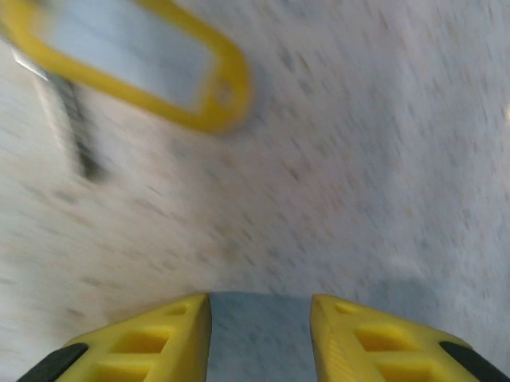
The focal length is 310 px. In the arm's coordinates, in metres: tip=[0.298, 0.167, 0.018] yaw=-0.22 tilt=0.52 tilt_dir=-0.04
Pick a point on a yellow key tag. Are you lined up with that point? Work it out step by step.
Yellow key tag: pixel (144, 52)
Spot straight below the gripper: (247, 293)
Gap right in the image ≈ -0.022 m
Gap up in the image ≈ 0.071 m
Image right, in the arm's axes = (cos(yaw), sin(yaw)) = (cos(-0.22), sin(-0.22)) = (0.976, -0.218)
Image up, in the arm's axes = (-sin(yaw), cos(yaw)) = (0.218, 0.976)
Move = gap right · image right + gap up · image up = -0.022 · (0.976, -0.218) + 0.071 · (0.218, 0.976) = (-0.006, 0.074) m
Target = tip + move = (0.298, 0.167) + (-0.006, 0.074) = (0.292, 0.241) m
Distance to move = √((-0.006)² + 0.074²) = 0.074 m
Lined up (within 0.02 m)? 0.074 ≥ 0.02, so no
